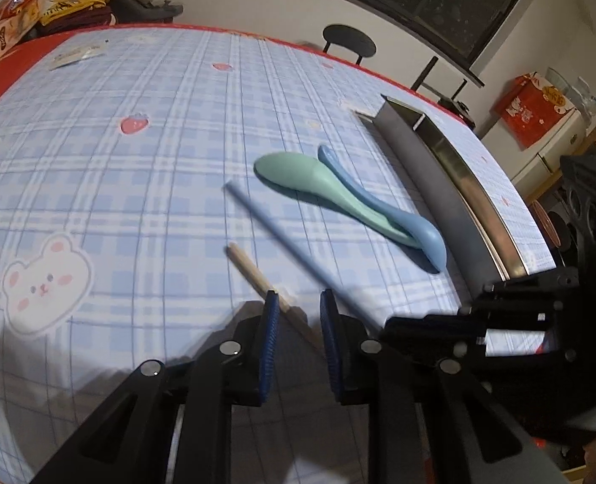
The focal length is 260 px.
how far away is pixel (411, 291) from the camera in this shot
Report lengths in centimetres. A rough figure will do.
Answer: The camera is 18 cm from pixel (411, 291).
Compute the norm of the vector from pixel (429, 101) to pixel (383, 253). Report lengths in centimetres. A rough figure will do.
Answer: That's roughly 65 cm.
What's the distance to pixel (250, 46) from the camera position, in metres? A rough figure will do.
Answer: The depth is 0.34 m.
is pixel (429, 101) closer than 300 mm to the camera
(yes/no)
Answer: no
